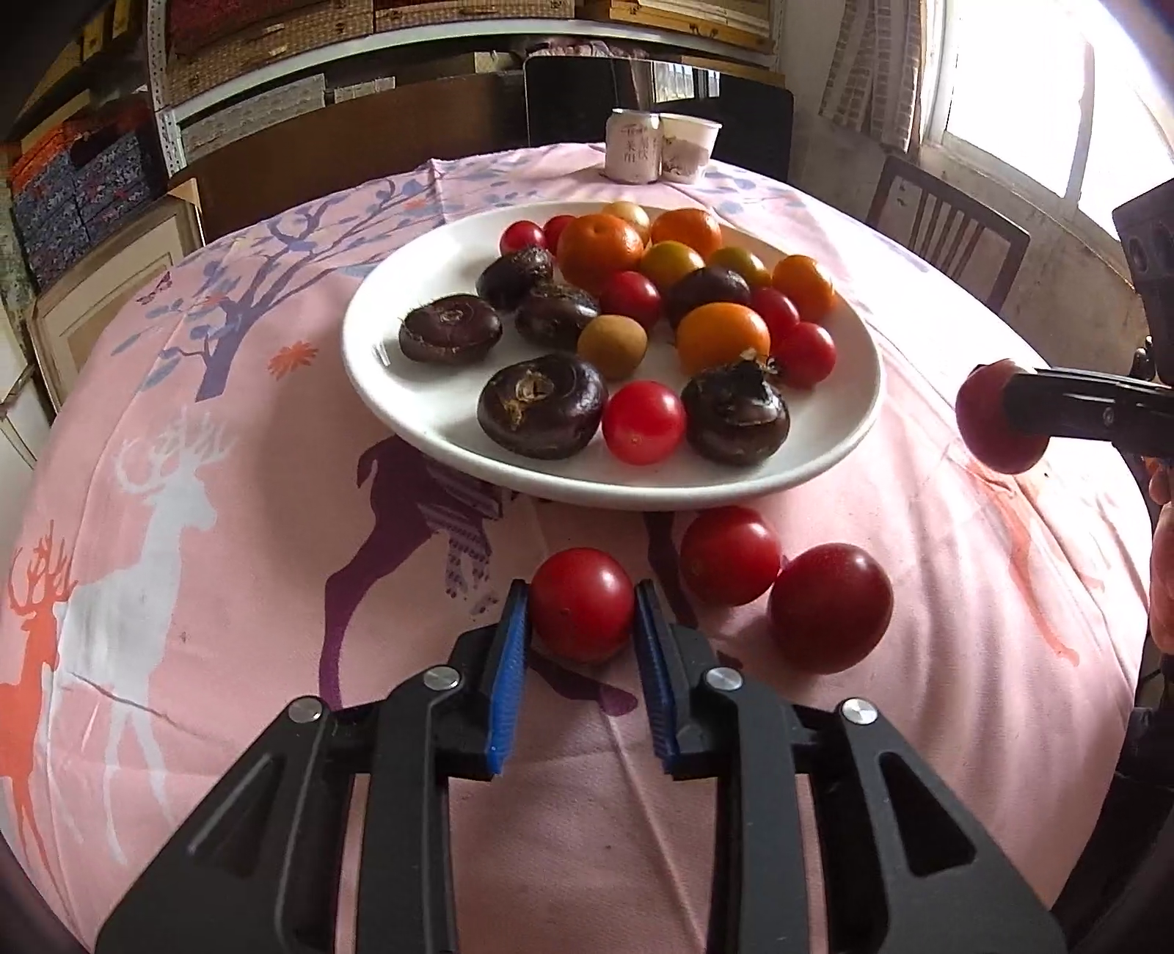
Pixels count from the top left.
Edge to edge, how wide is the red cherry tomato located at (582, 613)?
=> Approximately 2.6 cm.
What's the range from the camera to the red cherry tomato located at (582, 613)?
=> Approximately 10.4 cm.
